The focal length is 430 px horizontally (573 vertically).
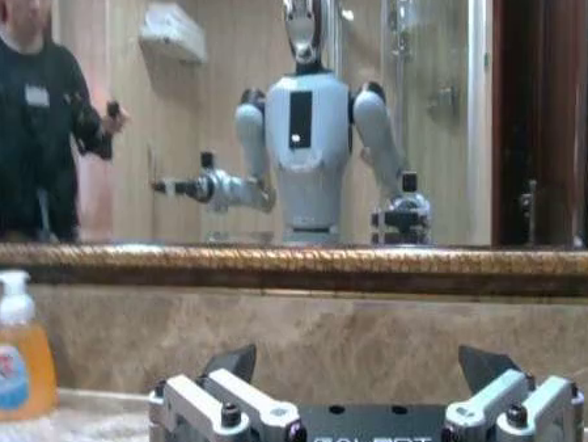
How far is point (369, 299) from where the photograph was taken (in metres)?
0.607

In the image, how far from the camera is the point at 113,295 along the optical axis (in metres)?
0.706

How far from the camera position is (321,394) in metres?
0.616

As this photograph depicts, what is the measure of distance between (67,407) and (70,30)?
2051 millimetres

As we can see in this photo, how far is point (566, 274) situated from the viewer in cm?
53.6

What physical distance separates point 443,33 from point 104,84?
1.837 m

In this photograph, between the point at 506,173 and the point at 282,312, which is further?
the point at 506,173

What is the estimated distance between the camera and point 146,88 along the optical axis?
252.3 centimetres

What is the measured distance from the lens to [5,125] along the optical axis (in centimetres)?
167.0

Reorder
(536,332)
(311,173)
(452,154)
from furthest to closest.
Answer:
(452,154), (311,173), (536,332)

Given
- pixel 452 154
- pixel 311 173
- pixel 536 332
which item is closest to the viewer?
pixel 536 332

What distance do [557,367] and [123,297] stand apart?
0.643 m

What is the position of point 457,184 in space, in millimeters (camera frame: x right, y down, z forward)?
(963, -161, 2420)

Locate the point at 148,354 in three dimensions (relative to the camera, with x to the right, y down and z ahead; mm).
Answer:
(-224, 156, 688)

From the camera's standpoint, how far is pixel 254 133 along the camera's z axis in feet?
4.789

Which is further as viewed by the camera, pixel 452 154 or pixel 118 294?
pixel 452 154

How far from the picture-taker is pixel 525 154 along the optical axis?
1.483m

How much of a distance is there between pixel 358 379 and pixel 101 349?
16.16 inches

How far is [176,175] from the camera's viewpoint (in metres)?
2.687

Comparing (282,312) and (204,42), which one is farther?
(204,42)

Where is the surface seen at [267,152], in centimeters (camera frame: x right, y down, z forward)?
(-8.2, -16.6, 140.8)

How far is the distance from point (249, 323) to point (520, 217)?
4.054 ft

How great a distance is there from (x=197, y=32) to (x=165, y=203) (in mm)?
873
